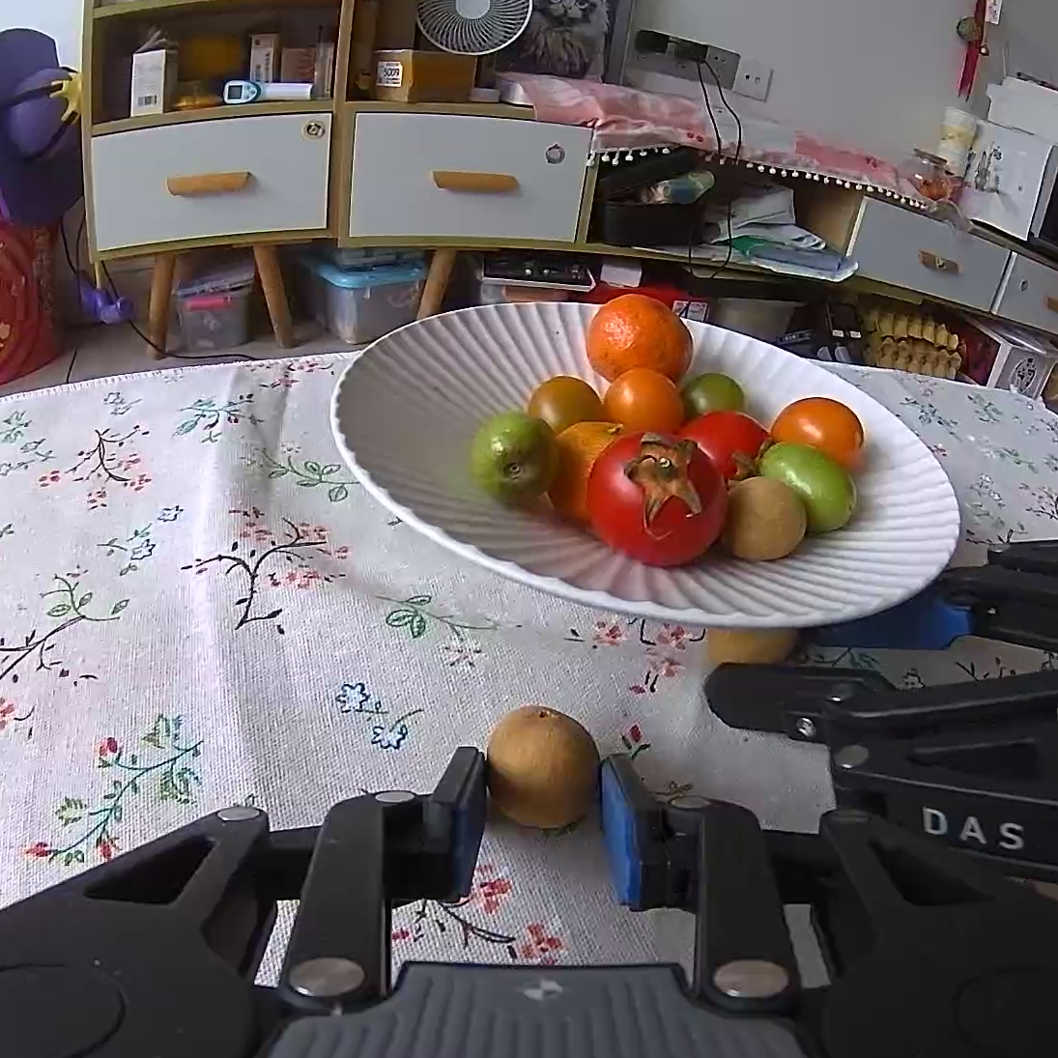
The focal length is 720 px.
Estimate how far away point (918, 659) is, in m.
0.213
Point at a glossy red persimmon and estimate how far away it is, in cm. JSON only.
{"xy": [654, 499], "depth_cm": 17.5}
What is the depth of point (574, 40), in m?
0.986
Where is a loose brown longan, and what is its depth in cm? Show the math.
Location: (543, 765)
Opposite edges: (534, 828), (548, 707)
Span in pixels = √((548 − 534)² + (828 − 707)²) = 122 px
True span ≈ 2.6 cm
Distance from the camera = focal length × true span / span in pixels = 720 × 2.6 / 122 = 15.3 cm
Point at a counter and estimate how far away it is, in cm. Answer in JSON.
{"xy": [79, 559], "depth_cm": 20.0}
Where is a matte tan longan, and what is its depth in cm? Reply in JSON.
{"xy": [761, 521], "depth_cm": 19.5}
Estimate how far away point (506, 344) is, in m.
0.278
